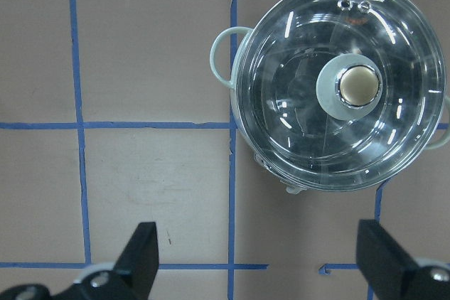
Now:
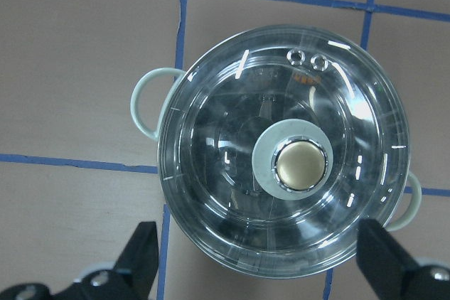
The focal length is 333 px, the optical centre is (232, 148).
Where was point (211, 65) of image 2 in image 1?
[275, 17]
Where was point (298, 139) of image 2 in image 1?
[354, 65]
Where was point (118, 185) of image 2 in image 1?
[190, 141]
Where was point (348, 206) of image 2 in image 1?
[396, 130]
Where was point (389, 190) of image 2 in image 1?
[432, 111]
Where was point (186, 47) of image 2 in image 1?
[239, 16]
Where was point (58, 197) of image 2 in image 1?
[141, 155]
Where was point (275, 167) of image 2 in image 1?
[338, 91]
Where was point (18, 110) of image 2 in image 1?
[104, 83]
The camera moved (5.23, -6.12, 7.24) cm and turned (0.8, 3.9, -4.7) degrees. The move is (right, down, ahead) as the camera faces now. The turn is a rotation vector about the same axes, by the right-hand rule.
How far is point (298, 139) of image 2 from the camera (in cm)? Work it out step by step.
In image 1: (354, 65)
Lens distortion: small
Without the rotation = (354, 65) rotated by (-0.8, -3.9, 4.7) degrees = (335, 81)
Parallax in y = 81 - 139 = -58 px
Pixels from centre = 81 - 148 = -67 px
Depth = (focal length * move down - pixels from centre * move ahead) / parallax = (333 * (-6.12) - (-67) * 7.24) / (-58) = (-2037.96 - (-485.08)) / (-58) = -1552.88 / (-58) = 26.8 cm
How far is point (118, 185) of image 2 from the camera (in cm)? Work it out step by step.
In image 1: (190, 141)
Lens distortion: small
Without the rotation = (190, 141) rotated by (-0.8, -3.9, 4.7) degrees = (167, 141)
Parallax in x = 167 - 118 = 49 px
Pixels from centre = 167 - 232 = -65 px
Depth = (focal length * move right - pixels from centre * move ahead) / parallax = (333 * 5.23 - (-65) * 7.24) / 49 = (1741.59 - (-470.6)) / 49 = 2212.19 / 49 = 45.1 cm
